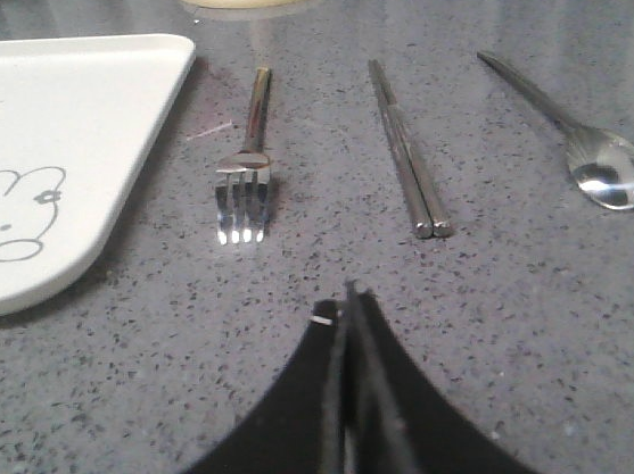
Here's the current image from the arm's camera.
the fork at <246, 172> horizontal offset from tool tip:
4 cm left
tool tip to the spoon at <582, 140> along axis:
17 cm
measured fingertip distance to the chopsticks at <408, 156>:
16 cm
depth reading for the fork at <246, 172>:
24 cm
